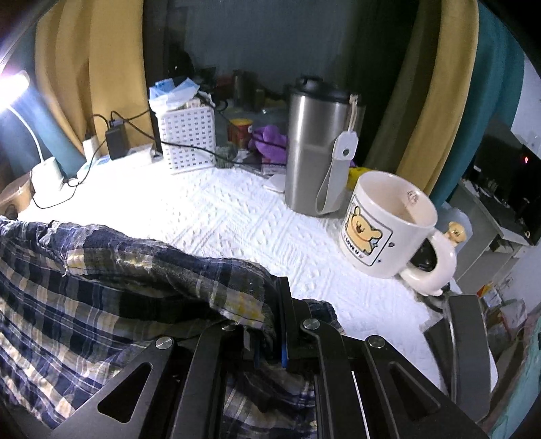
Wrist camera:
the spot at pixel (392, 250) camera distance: 17.7 cm
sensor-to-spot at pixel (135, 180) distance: 32.8 cm
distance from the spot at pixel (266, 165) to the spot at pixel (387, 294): 27.2 cm
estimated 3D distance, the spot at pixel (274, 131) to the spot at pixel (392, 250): 25.5 cm
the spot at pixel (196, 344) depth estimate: 6.4 cm
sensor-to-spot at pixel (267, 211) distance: 27.7 cm
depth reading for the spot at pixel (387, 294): 18.7 cm
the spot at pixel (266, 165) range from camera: 35.1 cm
